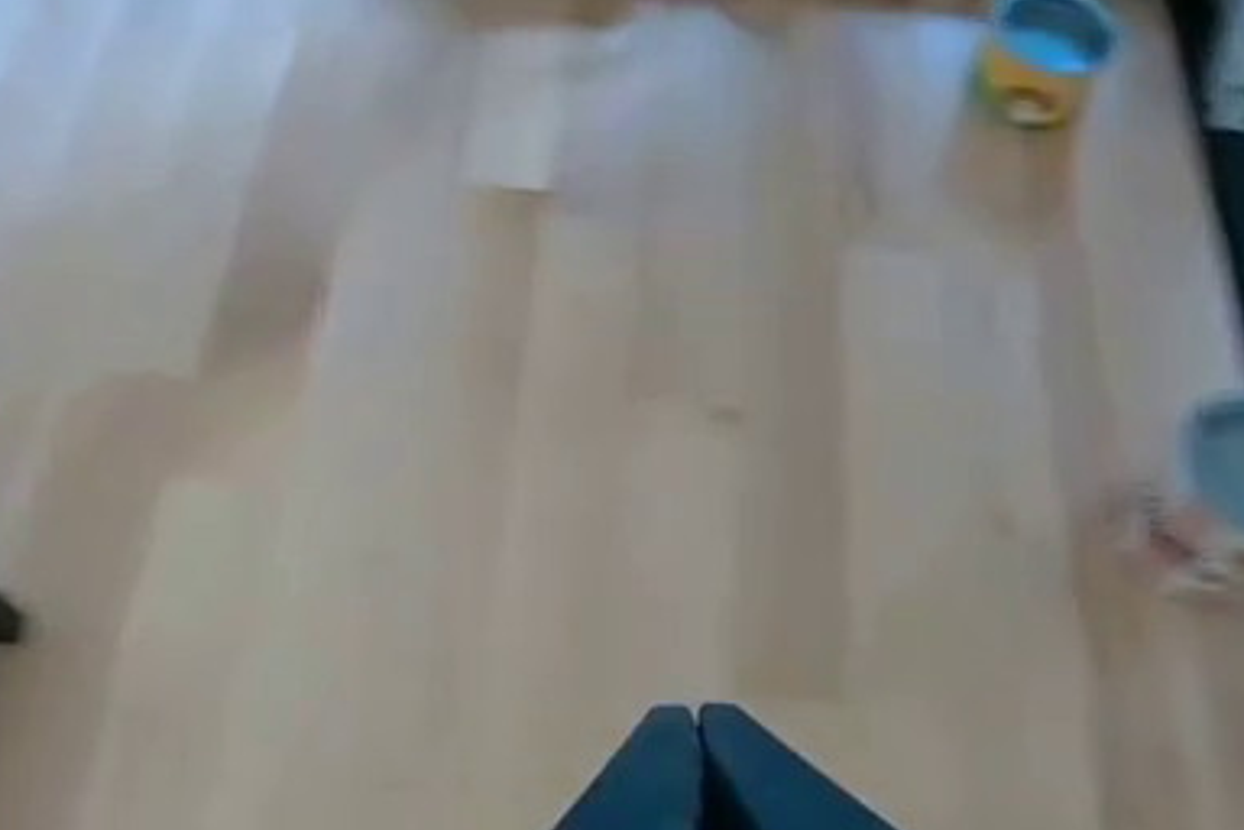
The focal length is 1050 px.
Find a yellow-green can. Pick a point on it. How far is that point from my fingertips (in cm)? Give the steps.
Where the fingertips would meet: at (686, 752), depth ≈ 11.0 cm
Yellow-green can: at (1051, 40), depth ≈ 52.9 cm
Forward = object depth - fingertip depth = 52.9 - 11.0 = 41.9 cm
Right of the fingertips ≈ 22.5 cm
Down from the fingertips ≈ -28.8 cm
Straight-line distance = sqrt(forward^2 + right^2 + down^2) = sqrt(41.9^2 + 22.5^2 + (-28.8)^2) = 55.6 cm
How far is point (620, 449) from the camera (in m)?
0.45
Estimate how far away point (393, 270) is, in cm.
48.5
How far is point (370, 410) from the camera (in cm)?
45.3
